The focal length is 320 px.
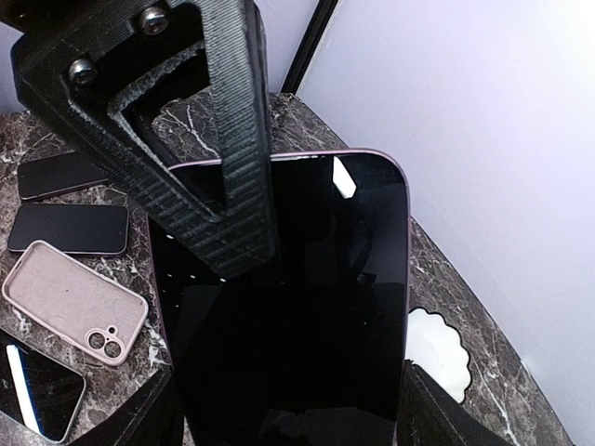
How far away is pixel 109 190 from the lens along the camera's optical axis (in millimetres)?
366

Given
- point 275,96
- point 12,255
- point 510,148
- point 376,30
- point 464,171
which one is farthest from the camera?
point 275,96

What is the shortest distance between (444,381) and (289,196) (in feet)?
1.28

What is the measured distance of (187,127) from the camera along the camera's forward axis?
0.51m

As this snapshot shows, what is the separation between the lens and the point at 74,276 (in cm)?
27.1

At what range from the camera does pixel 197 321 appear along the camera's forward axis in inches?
3.30

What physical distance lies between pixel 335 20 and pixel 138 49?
742 millimetres

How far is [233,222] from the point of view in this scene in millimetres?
71

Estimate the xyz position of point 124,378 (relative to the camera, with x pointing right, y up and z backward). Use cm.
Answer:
(-14.9, -14.0, -23.9)

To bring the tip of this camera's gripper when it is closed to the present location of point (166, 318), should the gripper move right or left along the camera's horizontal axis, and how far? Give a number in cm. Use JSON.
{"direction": "left", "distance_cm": 3.5}

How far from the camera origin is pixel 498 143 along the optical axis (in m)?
0.45

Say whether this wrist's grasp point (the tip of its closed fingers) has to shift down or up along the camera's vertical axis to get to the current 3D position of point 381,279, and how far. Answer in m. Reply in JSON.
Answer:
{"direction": "up", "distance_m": 0.037}

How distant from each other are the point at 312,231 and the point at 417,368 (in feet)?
0.18

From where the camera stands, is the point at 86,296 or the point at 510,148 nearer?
the point at 86,296

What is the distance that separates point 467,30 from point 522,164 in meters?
0.26

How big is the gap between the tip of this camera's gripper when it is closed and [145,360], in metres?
0.23

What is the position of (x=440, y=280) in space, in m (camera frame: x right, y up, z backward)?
(0.256, -0.095, -0.493)

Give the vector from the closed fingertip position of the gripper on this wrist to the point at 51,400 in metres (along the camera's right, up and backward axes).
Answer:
(-0.203, -0.098, -0.097)

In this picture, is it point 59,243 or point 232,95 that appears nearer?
point 232,95

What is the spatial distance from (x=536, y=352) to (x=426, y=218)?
1.156 ft

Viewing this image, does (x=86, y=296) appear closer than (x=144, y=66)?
No

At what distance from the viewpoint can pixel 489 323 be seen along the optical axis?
18.52 inches

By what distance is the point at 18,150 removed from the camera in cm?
33.9

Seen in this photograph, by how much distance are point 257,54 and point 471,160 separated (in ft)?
1.79

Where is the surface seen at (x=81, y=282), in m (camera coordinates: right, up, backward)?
(-0.209, -0.059, -0.271)

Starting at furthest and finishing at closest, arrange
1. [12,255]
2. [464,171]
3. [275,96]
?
[275,96] > [464,171] > [12,255]

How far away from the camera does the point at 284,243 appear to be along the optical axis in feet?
0.27
